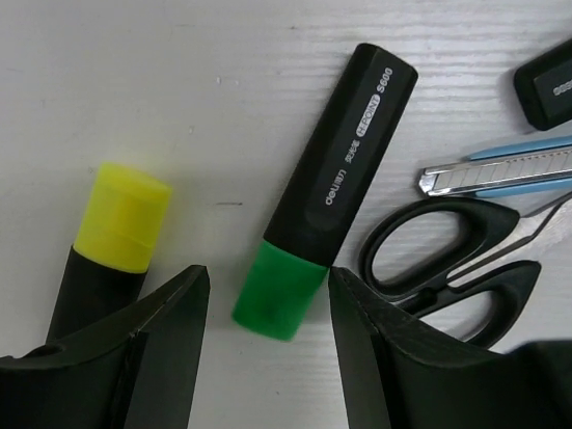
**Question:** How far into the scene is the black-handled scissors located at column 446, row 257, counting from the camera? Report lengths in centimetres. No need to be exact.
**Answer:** Close to 15 cm.

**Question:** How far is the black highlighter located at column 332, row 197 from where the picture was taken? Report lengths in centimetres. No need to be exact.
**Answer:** That's 14 cm.

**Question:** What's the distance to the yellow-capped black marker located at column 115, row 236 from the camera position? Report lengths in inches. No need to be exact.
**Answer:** Looks like 5 in.

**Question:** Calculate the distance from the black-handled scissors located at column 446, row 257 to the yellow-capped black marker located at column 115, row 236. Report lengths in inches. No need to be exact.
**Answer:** I'd say 5 in.

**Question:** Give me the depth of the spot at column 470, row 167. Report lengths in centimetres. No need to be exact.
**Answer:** Roughly 15 cm.

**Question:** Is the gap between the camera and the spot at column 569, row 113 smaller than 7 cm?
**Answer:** No.

